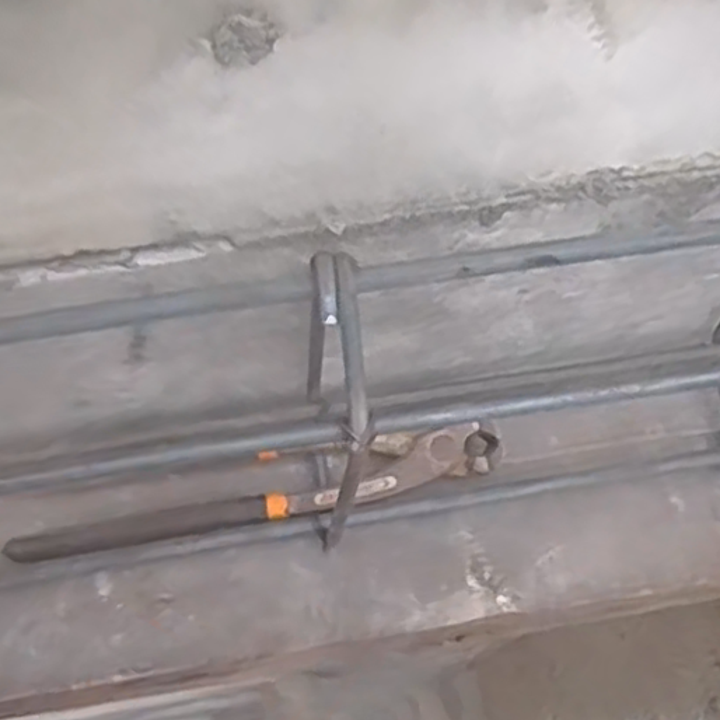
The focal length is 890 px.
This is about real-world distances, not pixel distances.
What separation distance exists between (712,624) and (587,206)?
57.3 cm

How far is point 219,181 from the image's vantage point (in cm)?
28.7

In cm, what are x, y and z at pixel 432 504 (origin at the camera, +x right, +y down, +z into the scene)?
(3.2, 6.7, 39.8)

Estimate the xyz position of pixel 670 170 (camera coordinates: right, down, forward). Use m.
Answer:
(0.107, -0.064, 0.334)

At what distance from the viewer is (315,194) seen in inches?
11.99

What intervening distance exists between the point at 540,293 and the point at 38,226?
0.21 meters

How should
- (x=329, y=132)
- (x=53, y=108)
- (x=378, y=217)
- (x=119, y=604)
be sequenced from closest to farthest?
(x=53, y=108)
(x=329, y=132)
(x=378, y=217)
(x=119, y=604)

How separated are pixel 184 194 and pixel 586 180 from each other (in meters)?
0.14

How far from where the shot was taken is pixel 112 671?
363 mm

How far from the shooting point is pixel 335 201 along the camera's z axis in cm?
30.8

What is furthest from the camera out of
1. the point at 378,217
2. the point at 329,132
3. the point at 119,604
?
the point at 119,604

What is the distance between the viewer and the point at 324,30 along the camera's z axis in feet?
0.81

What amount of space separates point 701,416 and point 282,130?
274mm

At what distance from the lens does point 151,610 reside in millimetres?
378

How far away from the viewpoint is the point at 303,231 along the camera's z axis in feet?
1.03

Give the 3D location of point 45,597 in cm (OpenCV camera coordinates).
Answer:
(-13.8, 10.5, 37.0)

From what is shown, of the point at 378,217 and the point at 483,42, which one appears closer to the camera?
the point at 483,42

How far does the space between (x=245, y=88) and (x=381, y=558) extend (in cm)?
21.8

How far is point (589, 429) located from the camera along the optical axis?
0.44 metres

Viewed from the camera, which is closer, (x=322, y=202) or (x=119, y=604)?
(x=322, y=202)

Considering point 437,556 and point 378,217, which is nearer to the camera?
point 378,217

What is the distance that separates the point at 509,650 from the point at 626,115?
4.118 ft

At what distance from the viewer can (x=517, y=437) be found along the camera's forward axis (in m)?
0.43
